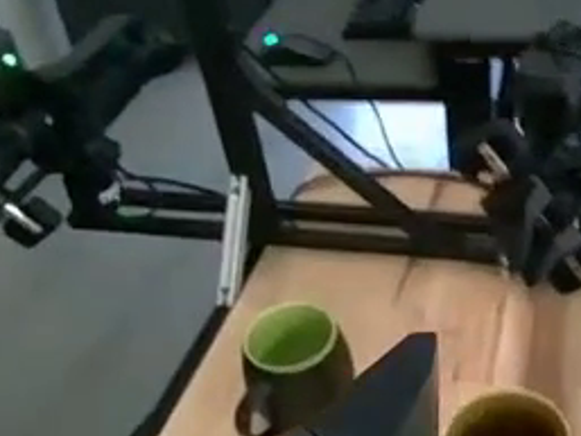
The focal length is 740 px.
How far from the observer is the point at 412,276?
2.875ft

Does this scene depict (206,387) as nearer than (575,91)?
No

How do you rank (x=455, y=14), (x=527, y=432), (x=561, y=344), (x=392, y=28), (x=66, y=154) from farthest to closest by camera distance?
(x=392, y=28)
(x=455, y=14)
(x=66, y=154)
(x=561, y=344)
(x=527, y=432)

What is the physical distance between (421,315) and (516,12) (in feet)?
1.746

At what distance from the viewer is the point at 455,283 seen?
0.850m

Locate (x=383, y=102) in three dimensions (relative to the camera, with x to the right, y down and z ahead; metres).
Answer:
(0.152, -0.185, 1.183)

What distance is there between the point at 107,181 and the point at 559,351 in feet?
2.051

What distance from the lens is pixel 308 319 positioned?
703mm

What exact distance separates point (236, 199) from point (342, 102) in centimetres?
38.4

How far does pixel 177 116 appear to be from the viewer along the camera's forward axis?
122.87 inches

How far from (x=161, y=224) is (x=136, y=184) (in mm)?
81

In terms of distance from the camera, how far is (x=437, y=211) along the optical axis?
3.094 ft

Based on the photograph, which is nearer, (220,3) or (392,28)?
(220,3)

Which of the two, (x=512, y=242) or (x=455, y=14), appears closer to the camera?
(x=512, y=242)

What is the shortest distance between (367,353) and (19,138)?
1.458 ft

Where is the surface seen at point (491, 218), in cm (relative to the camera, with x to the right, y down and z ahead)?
(17.4, 0.0, 61.7)

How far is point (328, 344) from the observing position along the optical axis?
66.6cm

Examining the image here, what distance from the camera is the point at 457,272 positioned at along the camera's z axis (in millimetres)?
867

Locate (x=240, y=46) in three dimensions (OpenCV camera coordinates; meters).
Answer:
(-0.047, -0.180, 0.811)

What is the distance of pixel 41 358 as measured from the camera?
2.145m

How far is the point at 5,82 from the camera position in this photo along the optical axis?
87.7 centimetres

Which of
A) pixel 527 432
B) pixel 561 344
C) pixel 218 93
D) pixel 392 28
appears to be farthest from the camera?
pixel 392 28

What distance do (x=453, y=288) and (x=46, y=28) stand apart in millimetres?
2980
